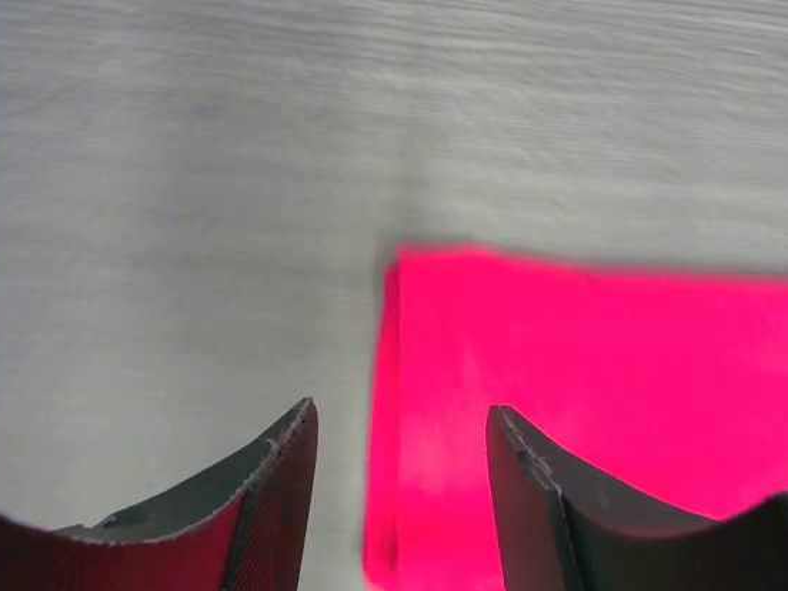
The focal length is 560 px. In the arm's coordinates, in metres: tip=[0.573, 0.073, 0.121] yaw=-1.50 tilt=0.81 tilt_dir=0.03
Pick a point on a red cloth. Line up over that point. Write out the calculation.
Red cloth: pixel (718, 391)
Going straight down, the gripper lands at: (398, 371)
Offset right in the image ≈ 0.146 m
Offset up in the image ≈ -0.009 m
Image right, in the arm's axes = (cos(yaw), sin(yaw)) = (cos(-1.50), sin(-1.50)) = (0.071, -0.997)
Image up, in the arm's axes = (-sin(yaw), cos(yaw)) = (0.997, 0.071)
Move = offset right × image right + offset up × image up = 0.146 × (0.071, -0.997) + (-0.009) × (0.997, 0.071) = (0.001, -0.146) m
New position = tip + move = (0.573, 0.073) + (0.001, -0.146) = (0.574, -0.073) m
Length of the move = √(0.001² + (-0.146)²) = 0.146 m
Lined up before moving (within 0.02 m)? 0.146 ≥ 0.02, so no
